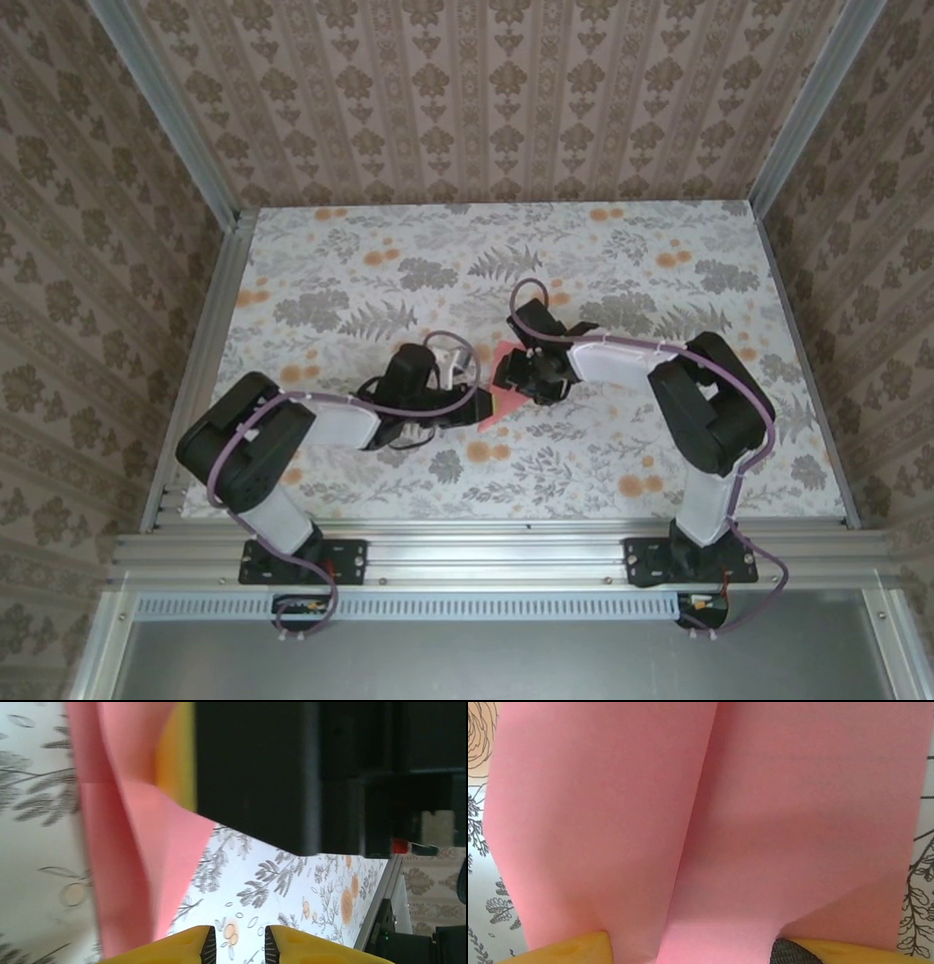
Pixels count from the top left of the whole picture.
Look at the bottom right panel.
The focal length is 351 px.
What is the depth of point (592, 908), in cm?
9.4
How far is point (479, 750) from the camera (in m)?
0.107
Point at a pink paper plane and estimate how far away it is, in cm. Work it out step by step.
Position in the image: (715, 777)
Opposite edges: (485, 813), (917, 813)
Size in the image = 917 - 485 = 432 px
Actual size ≈ 10.4 cm
Distance from the camera = focal length * actual size / size in the image = 351 * 10.4 / 432 = 8.5 cm
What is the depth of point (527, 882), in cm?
9.6
